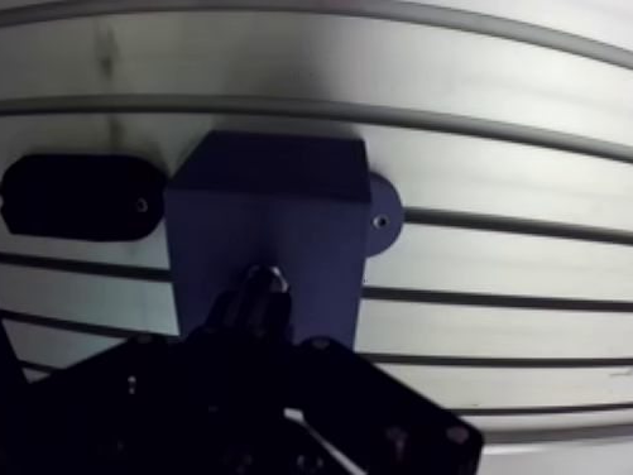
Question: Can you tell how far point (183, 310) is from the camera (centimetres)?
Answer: It's 18.9 cm away.

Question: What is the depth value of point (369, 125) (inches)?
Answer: It's roughly 8.7 in from the lens.

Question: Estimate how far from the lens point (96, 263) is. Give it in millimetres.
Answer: Maybe 275 mm.

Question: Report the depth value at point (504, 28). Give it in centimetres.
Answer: Approximately 19.8 cm.

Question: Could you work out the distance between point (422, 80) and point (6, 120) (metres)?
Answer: Close to 0.222 m.

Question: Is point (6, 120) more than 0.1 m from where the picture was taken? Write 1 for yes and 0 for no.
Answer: 1

